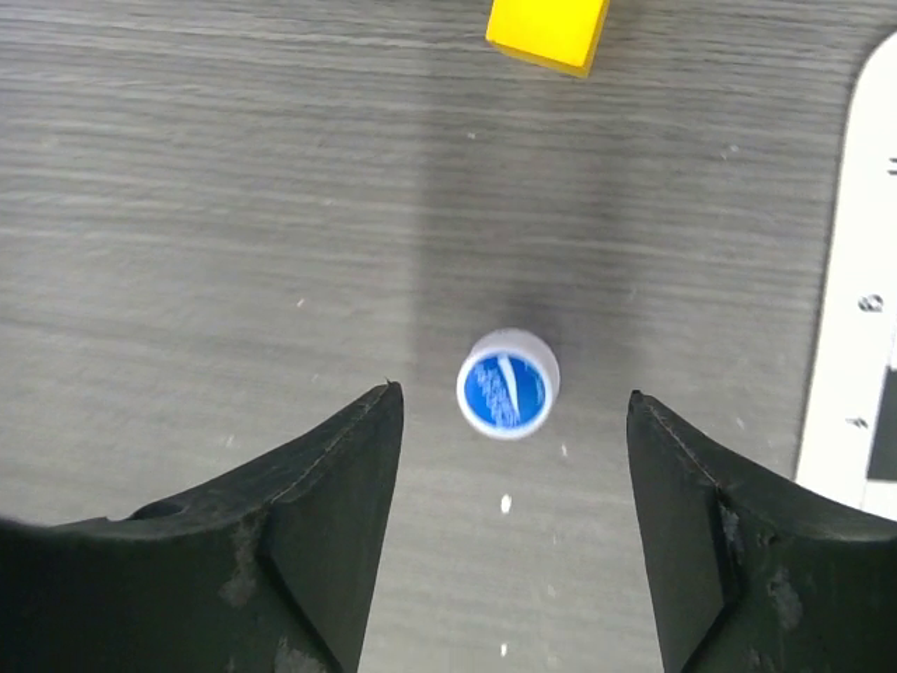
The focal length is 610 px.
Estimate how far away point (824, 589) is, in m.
0.05
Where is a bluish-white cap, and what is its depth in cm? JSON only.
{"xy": [509, 377], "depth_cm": 17.8}
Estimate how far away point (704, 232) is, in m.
0.17
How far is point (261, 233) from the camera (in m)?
0.19
